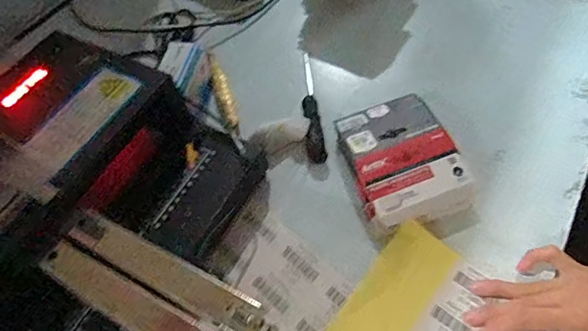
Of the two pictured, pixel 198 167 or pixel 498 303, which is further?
pixel 198 167

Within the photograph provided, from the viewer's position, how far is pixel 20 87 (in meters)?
0.450

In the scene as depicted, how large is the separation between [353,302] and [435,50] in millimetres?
341

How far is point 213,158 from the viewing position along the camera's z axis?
48.1 centimetres

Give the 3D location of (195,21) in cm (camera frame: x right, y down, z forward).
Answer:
(-13.5, -19.9, 63.2)

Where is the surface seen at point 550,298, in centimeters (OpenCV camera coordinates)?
(21.4, 11.1, 36.5)

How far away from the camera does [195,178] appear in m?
0.469

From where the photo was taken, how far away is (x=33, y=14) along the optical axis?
0.662 m

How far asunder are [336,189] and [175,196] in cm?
16.4

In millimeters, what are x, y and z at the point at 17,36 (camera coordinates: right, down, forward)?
(-379, -178, 649)

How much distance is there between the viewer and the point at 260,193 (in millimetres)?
491

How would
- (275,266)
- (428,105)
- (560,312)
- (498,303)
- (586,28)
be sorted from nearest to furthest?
1. (560,312)
2. (498,303)
3. (275,266)
4. (428,105)
5. (586,28)

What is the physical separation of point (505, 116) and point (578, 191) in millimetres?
112

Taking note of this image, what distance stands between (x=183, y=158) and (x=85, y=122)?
0.094 metres

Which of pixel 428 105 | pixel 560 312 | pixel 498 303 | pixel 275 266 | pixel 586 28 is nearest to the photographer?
pixel 560 312

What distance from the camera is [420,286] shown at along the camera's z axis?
1.372 feet

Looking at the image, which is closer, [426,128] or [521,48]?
[426,128]

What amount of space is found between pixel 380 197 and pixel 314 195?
0.262 ft

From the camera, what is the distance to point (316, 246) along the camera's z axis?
458mm

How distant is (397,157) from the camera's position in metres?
0.451

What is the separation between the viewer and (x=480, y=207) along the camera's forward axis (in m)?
0.446

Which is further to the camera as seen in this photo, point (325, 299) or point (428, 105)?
point (428, 105)

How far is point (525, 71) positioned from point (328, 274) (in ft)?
1.143
